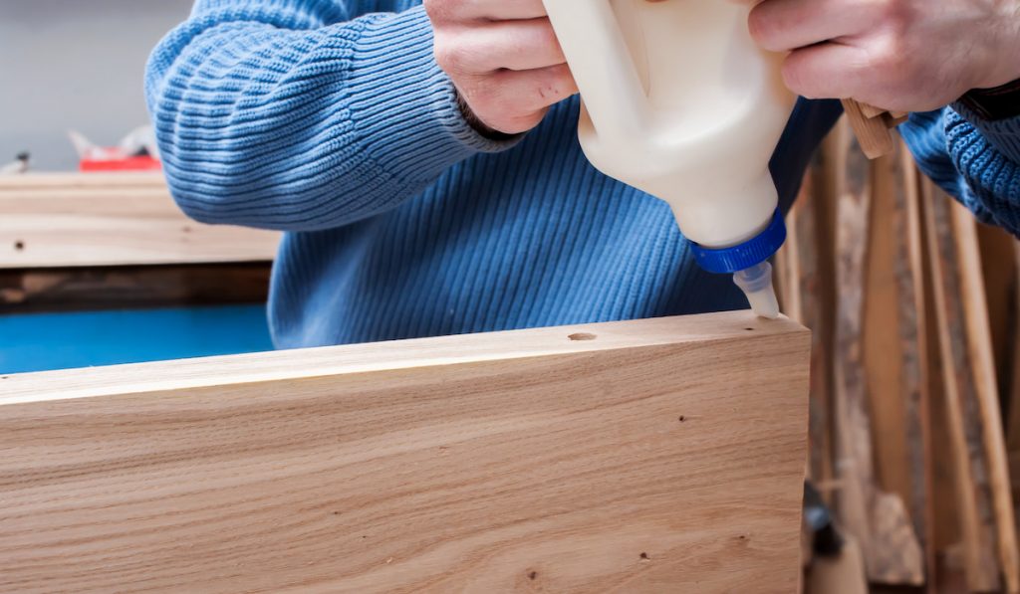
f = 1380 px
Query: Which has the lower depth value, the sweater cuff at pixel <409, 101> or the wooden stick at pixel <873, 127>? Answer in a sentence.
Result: Looking at the sweater cuff at pixel <409, 101> and the wooden stick at pixel <873, 127>, what sits nearer the lens is the wooden stick.
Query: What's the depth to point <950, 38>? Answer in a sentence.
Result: From the lens, point <950, 38> is about 0.569 m away.
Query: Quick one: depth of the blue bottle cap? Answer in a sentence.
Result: The depth of the blue bottle cap is 0.612 m.
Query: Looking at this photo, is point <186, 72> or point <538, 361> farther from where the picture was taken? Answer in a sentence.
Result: Comparing point <538, 361> and point <186, 72>, the more distant object is point <186, 72>.
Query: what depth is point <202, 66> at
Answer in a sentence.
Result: Relative to the camera, point <202, 66> sits at a depth of 0.797 m.
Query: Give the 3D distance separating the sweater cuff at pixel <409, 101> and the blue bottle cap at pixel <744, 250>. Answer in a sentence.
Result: Between the sweater cuff at pixel <409, 101> and the blue bottle cap at pixel <744, 250>, the distance is 0.197 m.
